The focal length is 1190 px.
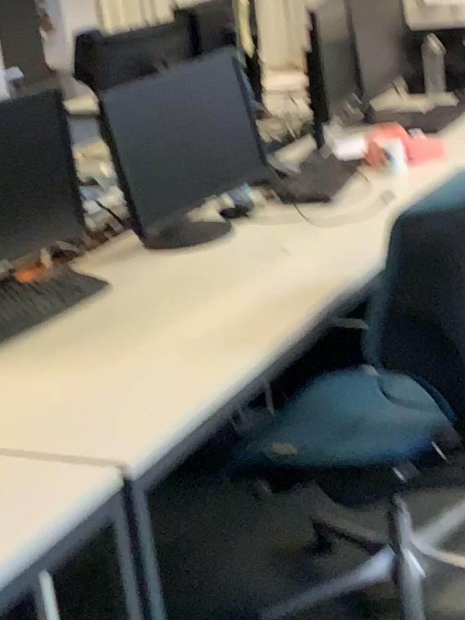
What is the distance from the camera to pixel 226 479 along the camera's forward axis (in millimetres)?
2700

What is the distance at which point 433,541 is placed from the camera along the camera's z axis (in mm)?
2821

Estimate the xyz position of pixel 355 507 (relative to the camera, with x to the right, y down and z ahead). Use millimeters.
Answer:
(285, 454, 2819)

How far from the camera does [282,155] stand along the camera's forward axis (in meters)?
3.62

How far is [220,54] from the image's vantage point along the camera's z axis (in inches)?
130

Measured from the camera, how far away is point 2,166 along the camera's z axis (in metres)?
2.59

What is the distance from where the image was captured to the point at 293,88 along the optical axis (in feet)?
12.4

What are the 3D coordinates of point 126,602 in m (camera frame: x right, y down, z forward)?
(-0.17, 0.46, 1.97)

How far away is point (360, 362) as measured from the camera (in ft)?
9.10

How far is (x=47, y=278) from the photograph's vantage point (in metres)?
2.92

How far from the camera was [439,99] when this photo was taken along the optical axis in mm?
4343

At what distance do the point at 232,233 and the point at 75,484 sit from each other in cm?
137

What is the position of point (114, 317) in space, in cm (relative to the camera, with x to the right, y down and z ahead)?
(-25, 1, 260)
